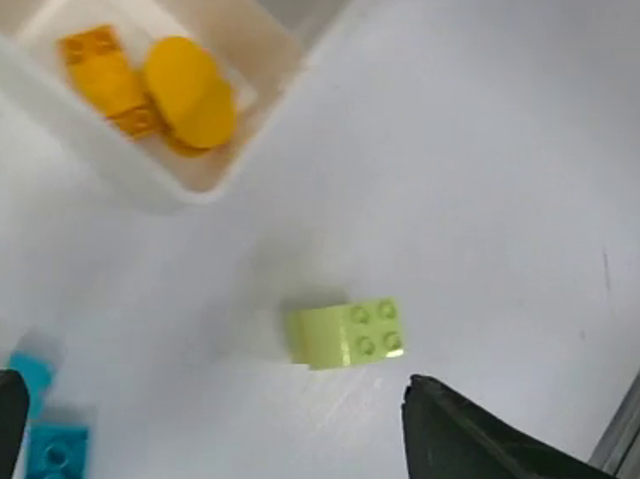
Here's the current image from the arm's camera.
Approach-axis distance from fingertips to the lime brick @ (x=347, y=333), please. Approx. 5.1 inches.
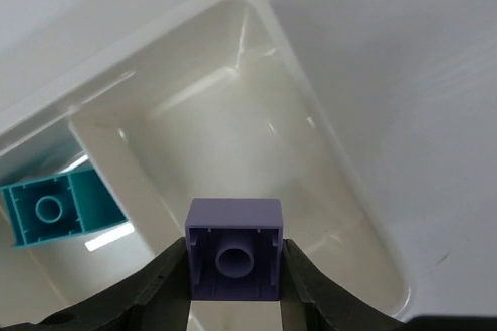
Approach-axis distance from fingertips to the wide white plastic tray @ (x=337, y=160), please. Approx. 1.0 inches.
